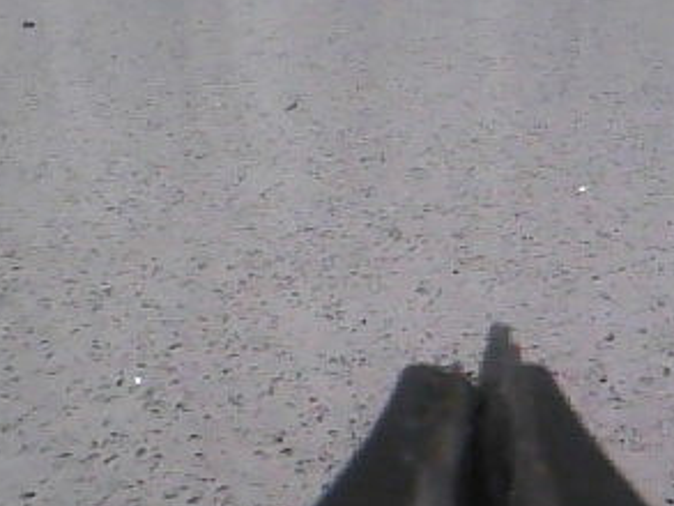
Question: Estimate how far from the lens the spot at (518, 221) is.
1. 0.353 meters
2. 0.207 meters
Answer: 1

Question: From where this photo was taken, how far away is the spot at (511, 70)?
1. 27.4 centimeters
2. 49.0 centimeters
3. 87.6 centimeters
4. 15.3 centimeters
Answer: 2

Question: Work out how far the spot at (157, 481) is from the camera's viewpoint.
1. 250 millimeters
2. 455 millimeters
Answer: 1

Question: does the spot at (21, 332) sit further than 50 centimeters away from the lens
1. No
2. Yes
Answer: 1

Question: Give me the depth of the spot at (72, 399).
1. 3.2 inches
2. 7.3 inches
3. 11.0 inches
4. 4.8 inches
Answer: 3

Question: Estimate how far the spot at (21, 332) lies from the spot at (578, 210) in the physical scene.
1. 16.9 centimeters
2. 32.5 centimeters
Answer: 1

